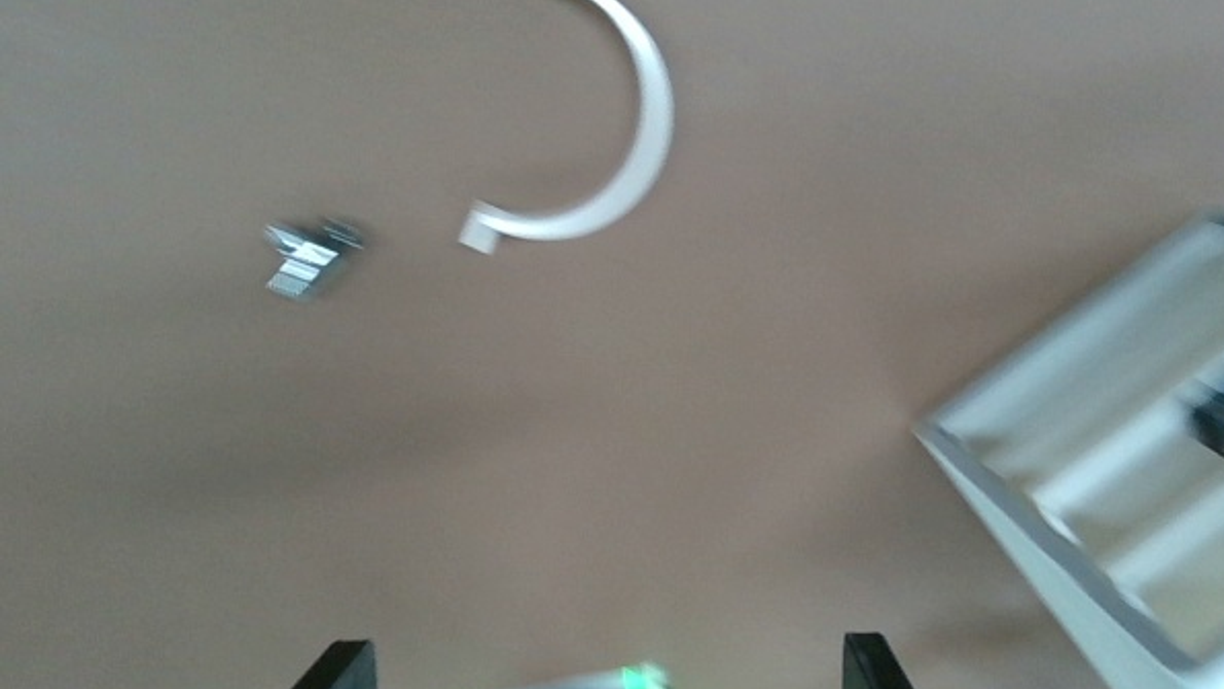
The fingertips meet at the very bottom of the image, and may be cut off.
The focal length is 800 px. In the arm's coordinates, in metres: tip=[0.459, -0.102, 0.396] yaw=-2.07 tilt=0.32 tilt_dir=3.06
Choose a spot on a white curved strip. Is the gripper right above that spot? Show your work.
White curved strip: at (657, 107)
Going straight down, the gripper lands at: (566, 231)
Error right in the picture ≈ 0.062 m
Error up in the picture ≈ 0.077 m
Picture right, in the arm's axes = (cos(yaw), sin(yaw)) = (cos(-2.07), sin(-2.07)) = (-0.479, -0.878)
Picture up, in the arm's axes = (-sin(yaw), cos(yaw)) = (0.878, -0.479)
Move = error right × picture right + error up × picture up = 0.062 × (-0.479, -0.878) + 0.077 × (0.878, -0.479) = (0.038, -0.091) m
Goal = tip + move = (0.459, -0.102) + (0.038, -0.091) = (0.497, -0.193) m
Distance to move = √(0.038² + (-0.091)²) = 0.099 m
Lined up (within 0.02 m)? 0.099 ≥ 0.02, so no
